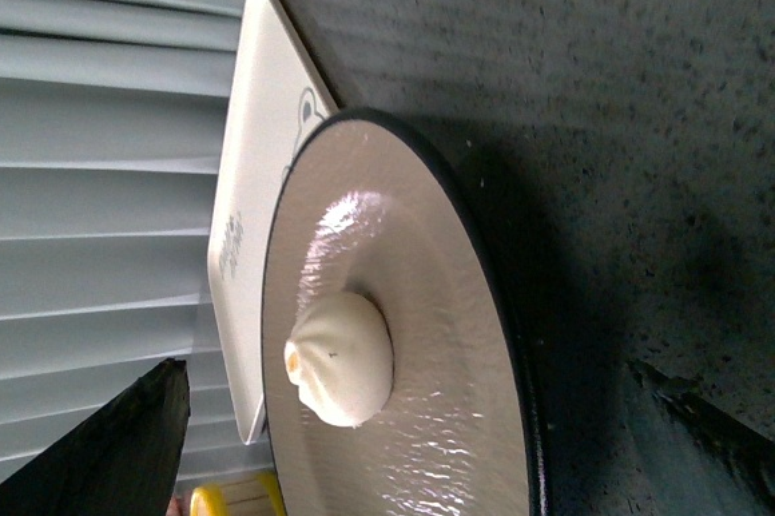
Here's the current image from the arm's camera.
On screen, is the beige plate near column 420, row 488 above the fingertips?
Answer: No.
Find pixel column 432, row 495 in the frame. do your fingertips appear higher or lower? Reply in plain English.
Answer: In the frame, the fingertips appear higher than pixel column 432, row 495.
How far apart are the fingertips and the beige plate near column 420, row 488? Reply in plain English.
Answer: Looks like 142 mm.
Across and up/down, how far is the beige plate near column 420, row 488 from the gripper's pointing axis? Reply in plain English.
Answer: It's 22 mm to the right and 124 mm down.
